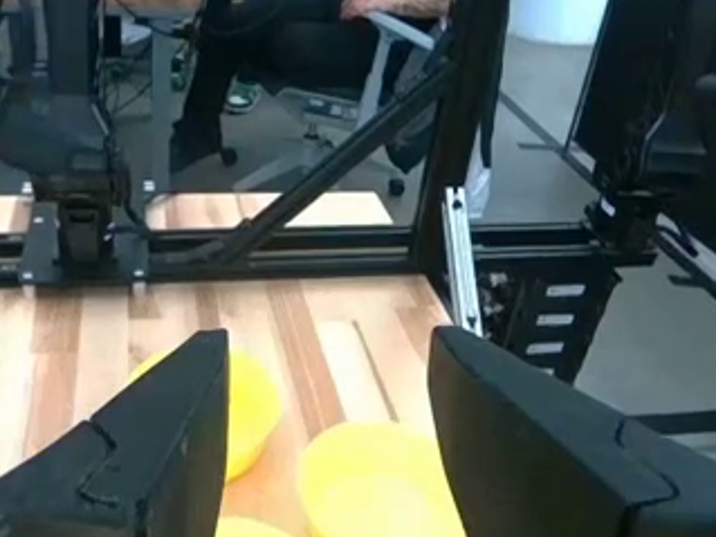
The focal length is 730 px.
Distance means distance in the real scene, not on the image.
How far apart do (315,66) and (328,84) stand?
0.080 m

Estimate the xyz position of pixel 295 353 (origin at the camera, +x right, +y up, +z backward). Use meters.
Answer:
(-0.060, -0.077, -0.668)

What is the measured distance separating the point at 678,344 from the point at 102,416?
2.398m

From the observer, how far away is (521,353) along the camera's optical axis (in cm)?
89.7

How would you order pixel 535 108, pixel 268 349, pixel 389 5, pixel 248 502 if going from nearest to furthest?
pixel 248 502 → pixel 268 349 → pixel 389 5 → pixel 535 108

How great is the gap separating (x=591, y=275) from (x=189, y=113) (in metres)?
1.728

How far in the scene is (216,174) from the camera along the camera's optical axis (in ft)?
8.260

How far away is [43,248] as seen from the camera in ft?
2.310

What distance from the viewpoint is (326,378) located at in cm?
64.8

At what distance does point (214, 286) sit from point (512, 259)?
331mm

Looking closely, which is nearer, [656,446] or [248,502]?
[656,446]

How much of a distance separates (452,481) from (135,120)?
92.84 inches

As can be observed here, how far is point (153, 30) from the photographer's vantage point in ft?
6.020

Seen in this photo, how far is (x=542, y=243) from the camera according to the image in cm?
87.6

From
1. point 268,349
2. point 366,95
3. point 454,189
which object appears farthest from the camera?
point 366,95

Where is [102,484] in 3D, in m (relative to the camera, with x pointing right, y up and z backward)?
(-0.022, -0.018, -0.060)

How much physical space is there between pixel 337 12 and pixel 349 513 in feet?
5.833

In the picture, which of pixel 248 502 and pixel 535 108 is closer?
pixel 248 502

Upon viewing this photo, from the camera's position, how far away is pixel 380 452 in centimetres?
54.5

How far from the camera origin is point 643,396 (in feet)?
6.704

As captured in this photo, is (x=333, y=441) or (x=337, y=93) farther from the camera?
(x=337, y=93)

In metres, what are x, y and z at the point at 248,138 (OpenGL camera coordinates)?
(-0.436, 0.510, -2.800)

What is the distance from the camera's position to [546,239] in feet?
2.891
